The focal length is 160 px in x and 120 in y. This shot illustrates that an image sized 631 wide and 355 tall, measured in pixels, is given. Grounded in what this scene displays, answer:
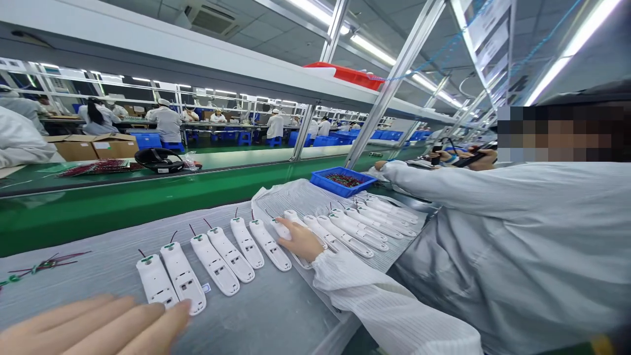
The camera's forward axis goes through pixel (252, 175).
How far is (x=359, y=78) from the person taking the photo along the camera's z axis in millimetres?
563

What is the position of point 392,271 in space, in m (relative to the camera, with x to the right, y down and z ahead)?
(0.524, 0.475, 0.581)

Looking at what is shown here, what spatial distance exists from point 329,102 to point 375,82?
0.813ft

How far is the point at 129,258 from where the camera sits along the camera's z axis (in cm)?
29.8

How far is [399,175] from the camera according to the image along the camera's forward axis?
24.14 inches

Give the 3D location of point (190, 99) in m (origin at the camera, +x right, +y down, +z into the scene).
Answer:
(-1.441, -2.364, 3.626)

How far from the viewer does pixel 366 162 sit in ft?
5.104

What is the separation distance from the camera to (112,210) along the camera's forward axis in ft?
1.370

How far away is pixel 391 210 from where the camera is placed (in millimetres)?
523

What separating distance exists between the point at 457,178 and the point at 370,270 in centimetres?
52.3

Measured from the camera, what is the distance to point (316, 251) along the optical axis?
296 millimetres

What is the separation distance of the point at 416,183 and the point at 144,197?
3.069 ft

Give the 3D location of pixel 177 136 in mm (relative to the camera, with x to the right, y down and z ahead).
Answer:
(-1553, -1089, 3234)

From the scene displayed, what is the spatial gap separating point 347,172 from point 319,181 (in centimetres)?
22.7

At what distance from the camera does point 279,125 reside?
434.2 centimetres

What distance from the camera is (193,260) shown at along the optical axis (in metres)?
0.308
